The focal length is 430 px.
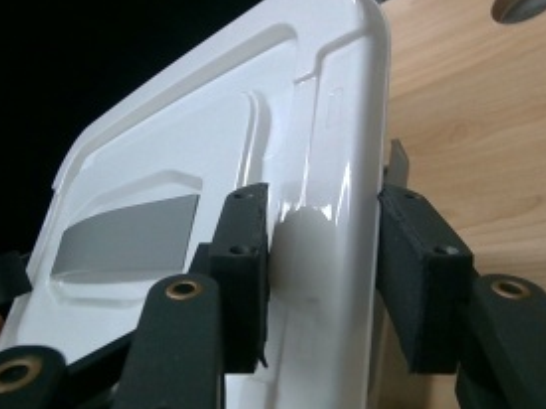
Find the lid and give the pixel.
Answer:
(215, 155)

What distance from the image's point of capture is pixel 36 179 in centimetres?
105.3

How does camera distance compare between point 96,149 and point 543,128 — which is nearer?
point 543,128

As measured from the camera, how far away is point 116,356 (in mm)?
70

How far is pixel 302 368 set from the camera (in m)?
0.091

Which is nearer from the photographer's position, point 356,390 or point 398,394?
point 356,390

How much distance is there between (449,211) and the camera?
249mm

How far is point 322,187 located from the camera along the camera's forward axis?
0.111m

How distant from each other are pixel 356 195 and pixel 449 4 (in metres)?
0.314

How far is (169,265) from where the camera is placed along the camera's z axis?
19.0 centimetres

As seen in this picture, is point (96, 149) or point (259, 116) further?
point (96, 149)

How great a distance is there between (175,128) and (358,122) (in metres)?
0.154

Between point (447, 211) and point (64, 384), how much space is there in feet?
0.762

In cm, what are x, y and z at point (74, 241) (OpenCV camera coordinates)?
(-11.5, 2.1, 25.3)

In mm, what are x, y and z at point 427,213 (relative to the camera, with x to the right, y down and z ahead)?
(32, 2, 89)

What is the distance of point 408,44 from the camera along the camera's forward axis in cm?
35.4

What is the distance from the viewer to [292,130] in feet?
0.458

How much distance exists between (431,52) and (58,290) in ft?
1.011
